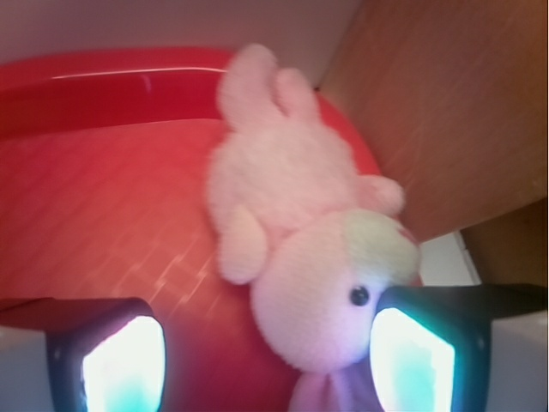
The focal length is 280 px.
Judge whether pixel 189,37 lies more than 6 centimetres away from the camera. Answer in JSON. Answer: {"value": true}
If I'm looking through this camera, how far away is pixel 39,60, in cm? Answer in JSON. Answer: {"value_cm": 7.9}
Not the pixel distance, the real one: how far is pixel 105,81 from pixel 189,37, in cm? Answer in JSON. Answer: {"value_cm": 3.0}
Give me the depth of pixel 103,265. Answer in cm. Answer in JSON. Answer: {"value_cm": 7.8}
